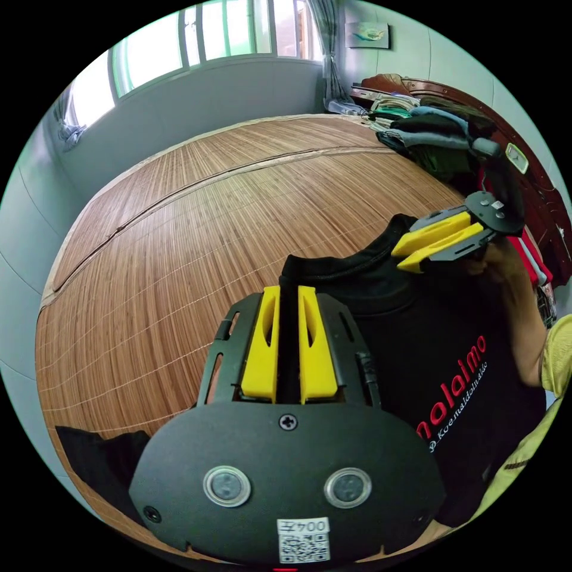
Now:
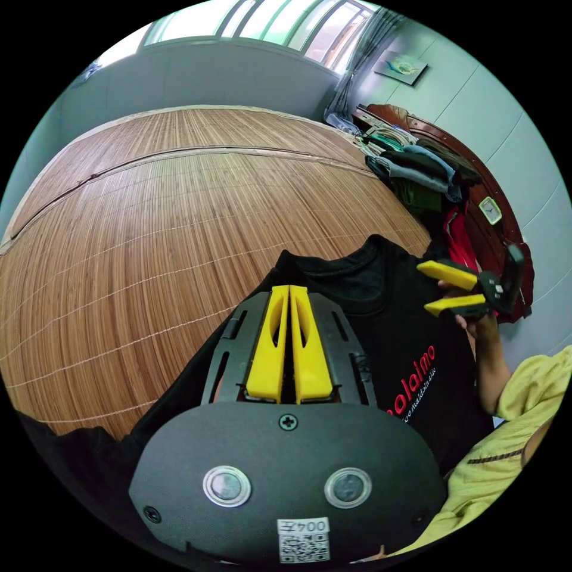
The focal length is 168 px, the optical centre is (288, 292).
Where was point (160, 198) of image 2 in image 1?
[176, 238]
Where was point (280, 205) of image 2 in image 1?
[286, 214]
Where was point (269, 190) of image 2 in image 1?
[273, 201]
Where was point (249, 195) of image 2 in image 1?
[254, 213]
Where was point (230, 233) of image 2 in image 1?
[238, 256]
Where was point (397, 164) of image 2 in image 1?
[408, 132]
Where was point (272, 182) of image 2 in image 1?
[275, 192]
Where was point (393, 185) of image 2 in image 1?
[412, 154]
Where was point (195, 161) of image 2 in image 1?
[201, 194]
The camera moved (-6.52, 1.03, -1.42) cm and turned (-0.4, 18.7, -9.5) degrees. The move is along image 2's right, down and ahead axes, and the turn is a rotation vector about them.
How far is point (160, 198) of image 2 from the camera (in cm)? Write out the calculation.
Same point in image 1: (176, 238)
Lens distortion: too large to triangulate
Depth by eye: about 22.6 cm
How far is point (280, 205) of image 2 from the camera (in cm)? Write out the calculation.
Same point in image 1: (286, 214)
Lens distortion: too large to triangulate
Depth by eye: about 31.7 cm
